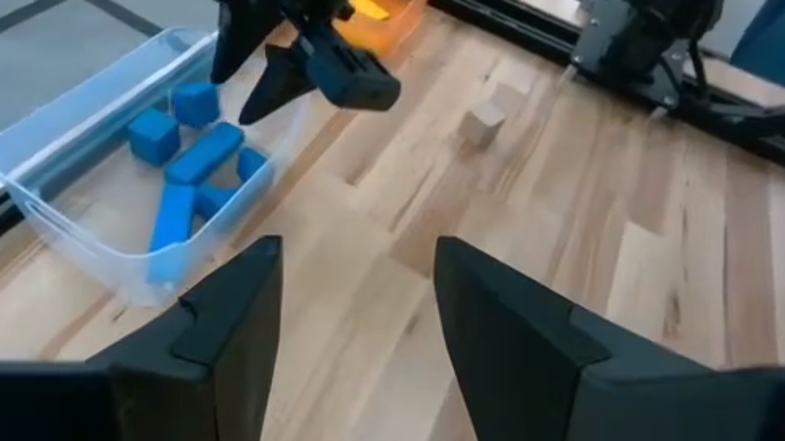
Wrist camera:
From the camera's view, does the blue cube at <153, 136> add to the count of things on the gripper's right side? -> no
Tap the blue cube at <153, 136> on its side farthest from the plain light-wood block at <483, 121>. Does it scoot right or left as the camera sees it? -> right
